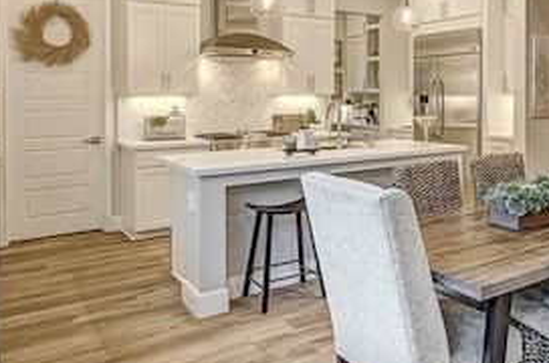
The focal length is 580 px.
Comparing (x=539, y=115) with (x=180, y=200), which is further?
(x=539, y=115)

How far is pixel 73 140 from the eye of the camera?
6.01 m

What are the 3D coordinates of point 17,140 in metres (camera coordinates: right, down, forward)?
(-2.19, -0.43, 5.80)

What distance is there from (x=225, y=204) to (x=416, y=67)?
159 inches

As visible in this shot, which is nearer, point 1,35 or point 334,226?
point 334,226

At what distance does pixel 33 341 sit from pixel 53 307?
0.52 meters

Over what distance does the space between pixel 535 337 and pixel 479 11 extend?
4704mm

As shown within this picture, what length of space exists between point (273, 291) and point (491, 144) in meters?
3.16

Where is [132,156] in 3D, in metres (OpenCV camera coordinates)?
(-1.22, -0.27, 5.73)

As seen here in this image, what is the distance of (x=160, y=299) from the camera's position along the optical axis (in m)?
4.18

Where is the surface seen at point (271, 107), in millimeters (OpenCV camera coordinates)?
(4, -853, 6654)

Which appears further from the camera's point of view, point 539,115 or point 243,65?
point 243,65

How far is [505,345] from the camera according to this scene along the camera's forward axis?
76.6 inches

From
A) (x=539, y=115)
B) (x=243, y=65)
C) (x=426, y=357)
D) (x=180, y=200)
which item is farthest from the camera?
(x=243, y=65)

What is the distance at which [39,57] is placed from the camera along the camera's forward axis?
226 inches

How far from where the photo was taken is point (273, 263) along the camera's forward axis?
13.9 ft

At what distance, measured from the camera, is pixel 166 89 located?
5.97 meters

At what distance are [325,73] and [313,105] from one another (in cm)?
42

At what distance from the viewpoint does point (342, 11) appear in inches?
275

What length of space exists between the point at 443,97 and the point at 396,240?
515cm

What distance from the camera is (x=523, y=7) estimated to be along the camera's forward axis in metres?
5.09

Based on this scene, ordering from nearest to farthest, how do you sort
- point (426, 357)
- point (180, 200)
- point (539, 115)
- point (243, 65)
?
point (426, 357) < point (180, 200) < point (539, 115) < point (243, 65)

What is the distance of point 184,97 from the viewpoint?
20.3ft
